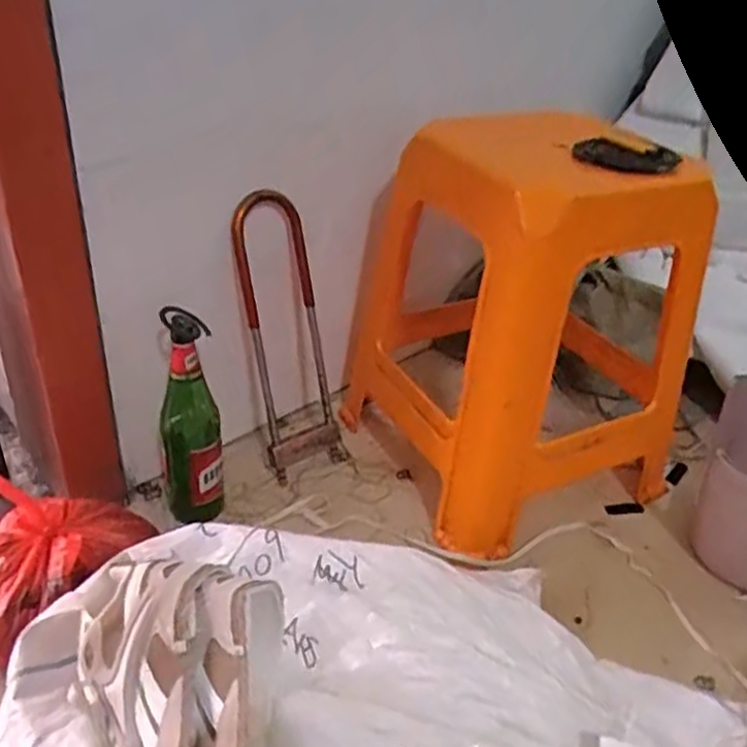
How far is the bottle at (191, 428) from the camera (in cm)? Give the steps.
Edges: (180, 307), (194, 523)
Real span: about 26.4 cm
Span in the image = sqrt((194 - 180)^2 + (523 - 307)^2) = 216 px
Focal length: about 740 px
Distance = focal length * real span / span in the image = 740 * 26.4 / 216 = 90.4 cm
